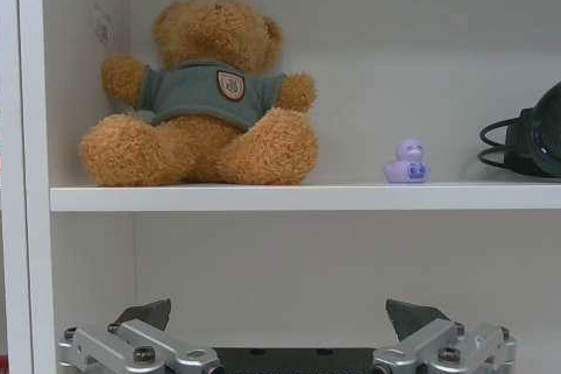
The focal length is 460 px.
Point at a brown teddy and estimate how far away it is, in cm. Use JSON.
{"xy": [231, 124], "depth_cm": 46.1}
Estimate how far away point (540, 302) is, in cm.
60.1
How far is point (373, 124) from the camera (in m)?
0.58
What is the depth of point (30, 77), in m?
0.35
